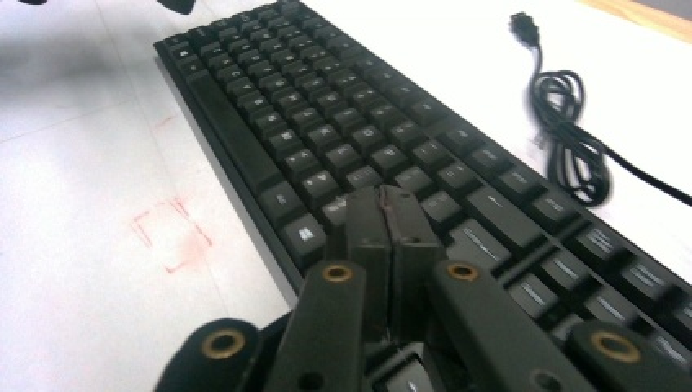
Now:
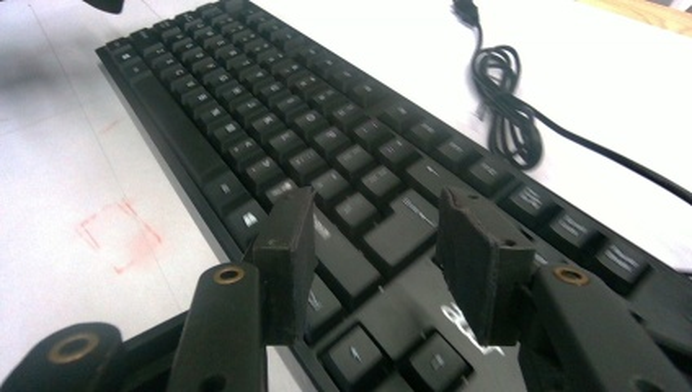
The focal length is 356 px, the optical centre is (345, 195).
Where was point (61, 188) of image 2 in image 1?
[116, 181]
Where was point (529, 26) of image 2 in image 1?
[591, 51]
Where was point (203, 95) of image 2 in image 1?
[259, 99]
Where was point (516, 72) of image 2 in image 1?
[580, 100]
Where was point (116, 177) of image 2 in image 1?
[169, 174]
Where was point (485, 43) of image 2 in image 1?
[545, 65]
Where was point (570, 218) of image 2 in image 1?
[643, 267]
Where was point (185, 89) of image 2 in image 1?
[241, 91]
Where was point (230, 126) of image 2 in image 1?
[286, 134]
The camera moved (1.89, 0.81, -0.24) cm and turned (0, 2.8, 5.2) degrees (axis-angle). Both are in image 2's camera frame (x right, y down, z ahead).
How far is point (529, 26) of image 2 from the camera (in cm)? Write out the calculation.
Same point in image 1: (591, 51)
Lens distortion: small
Without the rotation = (591, 51) rotated by (0, -2.8, -5.2) degrees = (553, 35)
Parallax in x = 553 - 529 = 24 px
Pixels from centre = 553 - 345 = 208 px
Depth = (focal length * move right - pixels from centre * move ahead) / parallax = (356 * 1.89 - 208 * (-0.24)) / 24 = (672.84 - (-49.92)) / 24 = 722.76 / 24 = 30.1 cm
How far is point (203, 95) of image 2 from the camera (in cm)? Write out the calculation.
Same point in image 1: (259, 99)
Lens distortion: small
Without the rotation = (259, 99) rotated by (0, -2.8, -5.2) degrees = (232, 107)
Parallax in x = 232 - 203 = 29 px
Pixels from centre = 232 - 345 = -113 px
Depth = (focal length * move right - pixels from centre * move ahead) / parallax = (356 * 1.89 - (-113) * (-0.24)) / 29 = (672.84 - 27.12) / 29 = 645.72 / 29 = 22.3 cm
